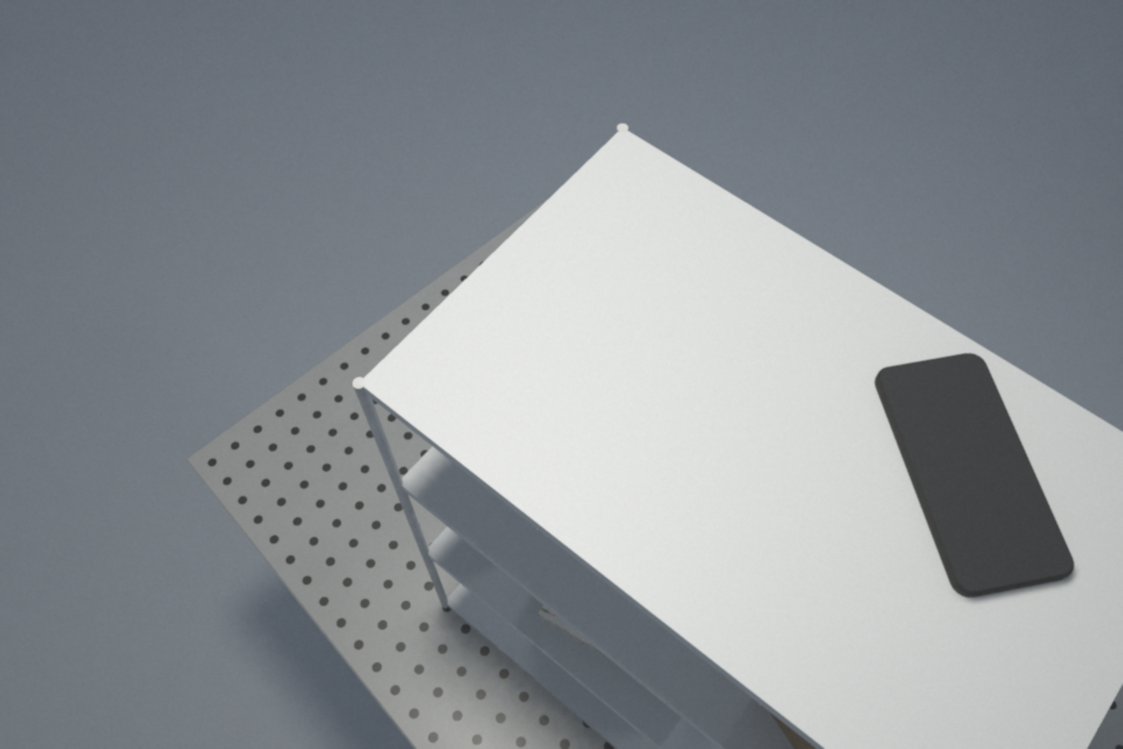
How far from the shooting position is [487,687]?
1061 mm

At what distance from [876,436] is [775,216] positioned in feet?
6.193

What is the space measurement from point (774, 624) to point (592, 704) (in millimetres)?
511

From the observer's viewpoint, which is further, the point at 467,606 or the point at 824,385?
the point at 467,606

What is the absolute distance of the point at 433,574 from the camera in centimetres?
99.6

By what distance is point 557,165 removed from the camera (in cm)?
252.6

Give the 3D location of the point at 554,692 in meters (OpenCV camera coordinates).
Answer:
(-0.007, 0.326, 1.047)

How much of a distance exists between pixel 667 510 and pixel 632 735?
503 millimetres

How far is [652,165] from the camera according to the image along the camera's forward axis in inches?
28.99

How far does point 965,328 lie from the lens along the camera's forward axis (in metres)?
2.293

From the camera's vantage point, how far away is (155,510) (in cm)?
210.2

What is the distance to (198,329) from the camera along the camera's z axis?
2309 mm

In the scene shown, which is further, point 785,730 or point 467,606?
point 467,606

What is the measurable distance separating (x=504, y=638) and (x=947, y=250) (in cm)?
173.3

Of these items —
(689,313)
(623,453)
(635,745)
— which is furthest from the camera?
(635,745)

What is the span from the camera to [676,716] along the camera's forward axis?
875 millimetres

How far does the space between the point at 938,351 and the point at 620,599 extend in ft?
0.938

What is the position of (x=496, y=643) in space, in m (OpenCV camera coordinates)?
(-0.069, 0.282, 1.072)

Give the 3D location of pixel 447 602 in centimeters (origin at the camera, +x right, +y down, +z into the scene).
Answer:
(-12.2, 24.3, 108.8)

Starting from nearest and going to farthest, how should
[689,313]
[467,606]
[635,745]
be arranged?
[689,313], [635,745], [467,606]

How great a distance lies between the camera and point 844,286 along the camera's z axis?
0.686 meters

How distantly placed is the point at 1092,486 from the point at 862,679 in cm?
19.2

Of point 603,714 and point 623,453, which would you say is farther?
point 603,714
